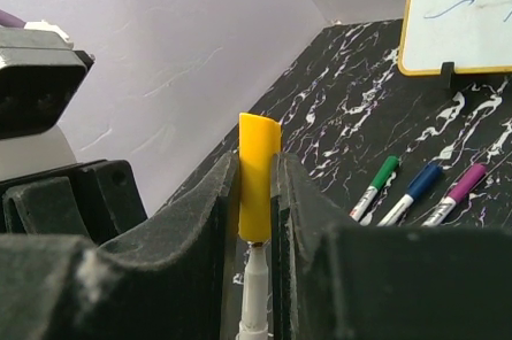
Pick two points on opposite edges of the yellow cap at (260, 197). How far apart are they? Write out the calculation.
Actual size ≈ 4.0 cm
Opposite edges: (260, 116), (260, 241)
Size in pixels = 241 − 116 = 125 px
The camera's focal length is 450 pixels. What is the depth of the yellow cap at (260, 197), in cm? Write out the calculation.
Depth = focal length × actual size / size in pixels = 450 × 4.0 / 125 = 14.4 cm
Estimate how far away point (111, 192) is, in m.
0.193
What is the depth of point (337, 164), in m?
0.542
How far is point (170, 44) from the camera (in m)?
0.752
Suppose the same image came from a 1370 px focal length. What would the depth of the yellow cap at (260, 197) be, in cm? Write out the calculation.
Depth = focal length × actual size / size in pixels = 1370 × 4.0 / 125 = 43.8 cm
